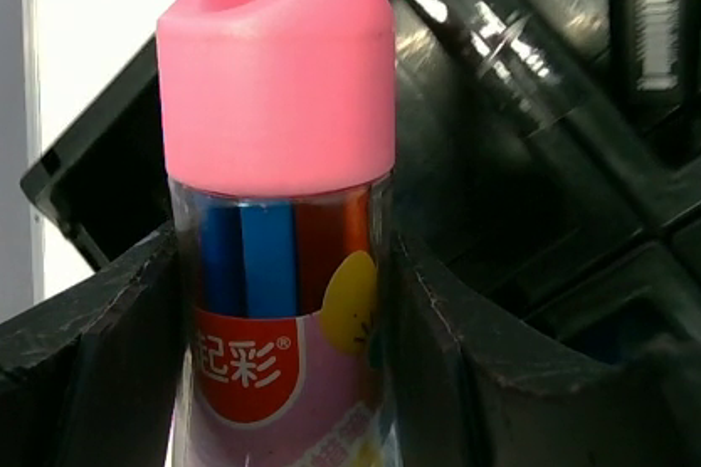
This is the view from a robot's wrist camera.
Query: Let me know the length of the blue pen seen at (266, 222).
Result: About 0.8 inches
Query: I'd like the distance from the camera to the blue pen seen at (266, 222).
Result: About 4.5 inches
